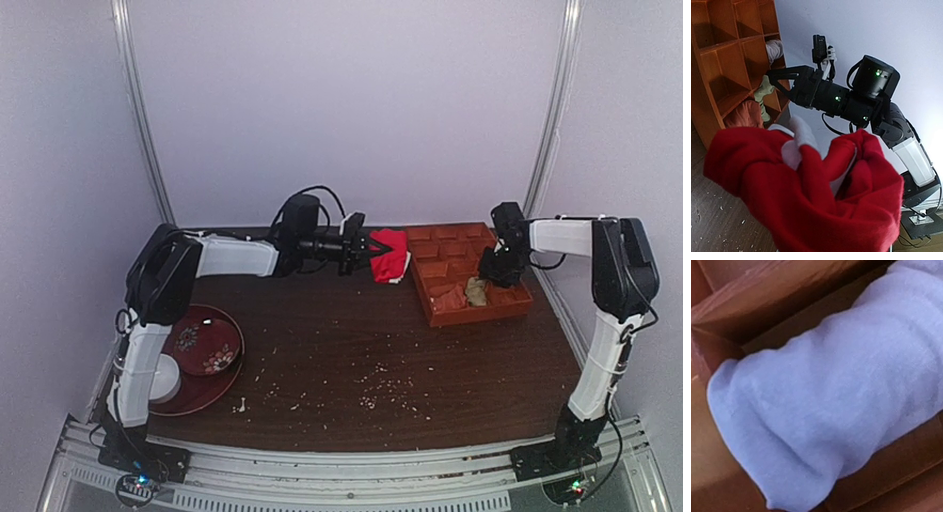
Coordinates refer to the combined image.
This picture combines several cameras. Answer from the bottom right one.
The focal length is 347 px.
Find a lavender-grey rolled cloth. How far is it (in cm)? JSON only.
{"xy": [870, 375], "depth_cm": 8.2}
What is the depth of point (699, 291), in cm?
12.7
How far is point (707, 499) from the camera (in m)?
0.145
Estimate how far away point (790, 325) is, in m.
0.134
